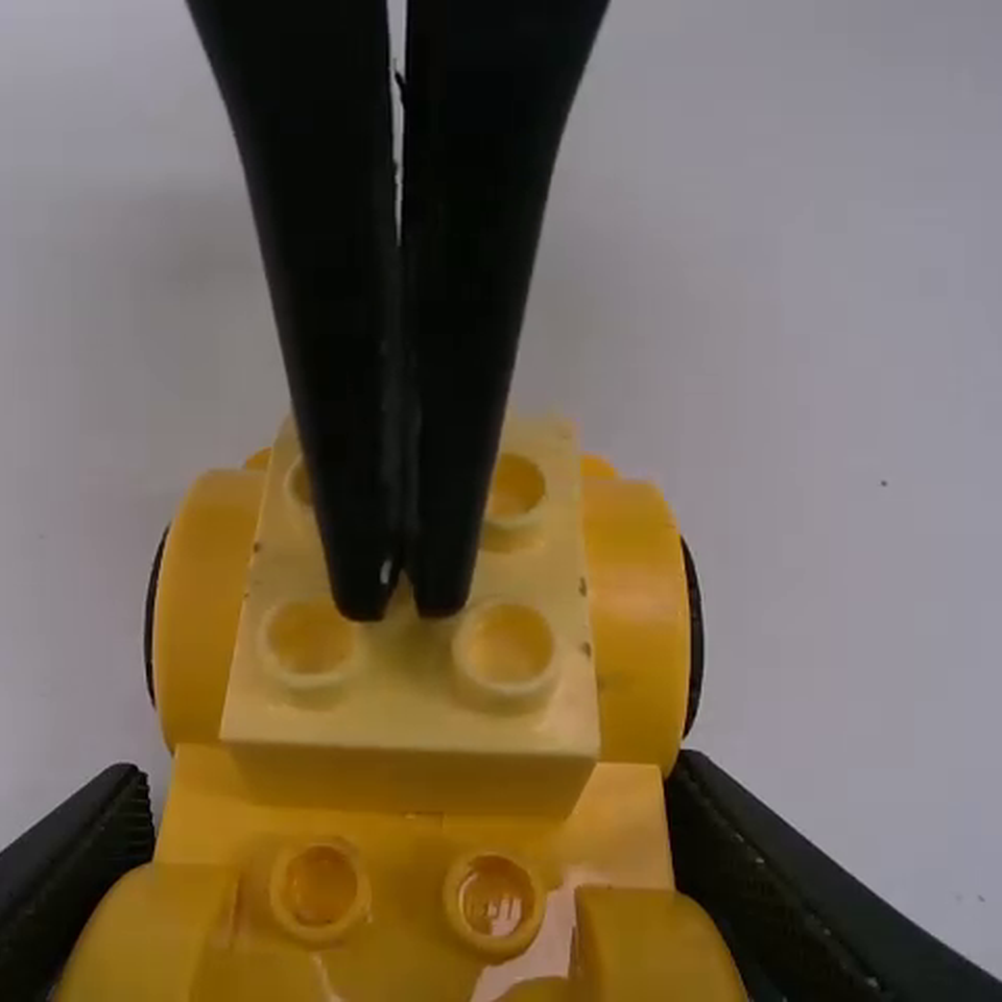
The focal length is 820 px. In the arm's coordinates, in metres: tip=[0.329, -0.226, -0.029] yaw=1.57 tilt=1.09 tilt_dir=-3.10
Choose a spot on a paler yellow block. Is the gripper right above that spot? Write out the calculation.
Paler yellow block: at (412, 700)
Spot straight below the gripper: (402, 804)
Offset right in the picture ≈ 0.003 m
Offset up in the picture ≈ -0.001 m
Picture right, in the arm's axes = (cos(yaw), sin(yaw)) = (cos(1.57), sin(1.57)) = (0.001, 1.000)
Picture up, in the arm's axes = (-sin(yaw), cos(yaw)) = (-1.000, 0.001)
Move = offset right · picture right + offset up · picture up = 0.003 · (0.001, 1.000) + (-0.001) · (-1.000, 0.001) = (0.001, 0.003) m
Target = tip + move = (0.329, -0.226) + (0.001, 0.003) = (0.330, -0.223) m
Length of the move = √(0.001² + 0.003²) = 0.003 m
Lined up (within 0.02 m)? 0.003 < 0.02, so yes
